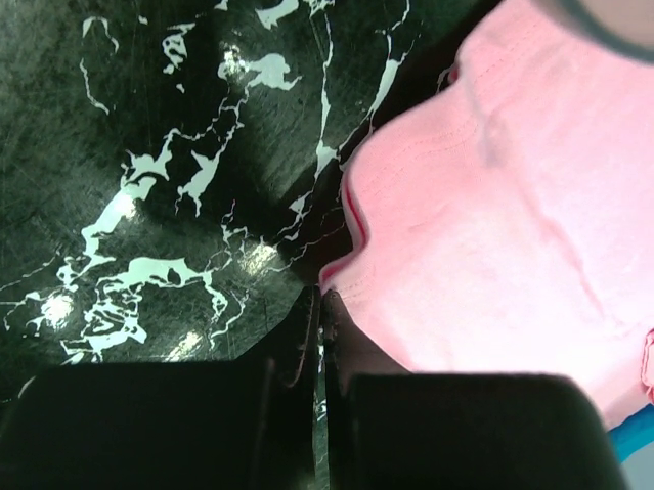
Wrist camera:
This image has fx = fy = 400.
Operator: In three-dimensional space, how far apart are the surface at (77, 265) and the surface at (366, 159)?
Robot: 10.4 centimeters
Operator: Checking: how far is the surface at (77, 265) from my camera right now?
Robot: 12.9 centimeters
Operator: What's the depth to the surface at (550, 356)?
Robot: 32.5 centimeters
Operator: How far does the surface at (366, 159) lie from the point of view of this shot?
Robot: 14.4 centimeters
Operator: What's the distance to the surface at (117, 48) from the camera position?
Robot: 10.0 centimeters
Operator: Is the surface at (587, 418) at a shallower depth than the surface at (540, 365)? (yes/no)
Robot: yes
